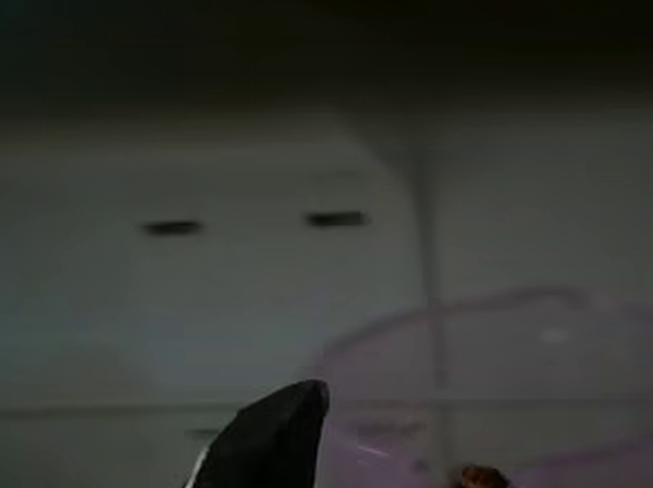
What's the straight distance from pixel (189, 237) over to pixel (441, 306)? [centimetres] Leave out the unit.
13.2
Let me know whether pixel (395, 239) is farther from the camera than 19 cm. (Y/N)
Y
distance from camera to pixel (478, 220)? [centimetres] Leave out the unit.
42.5
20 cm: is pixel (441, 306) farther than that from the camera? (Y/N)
Y
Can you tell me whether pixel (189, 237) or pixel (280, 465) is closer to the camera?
pixel (280, 465)
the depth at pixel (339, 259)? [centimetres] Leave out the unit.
44.6
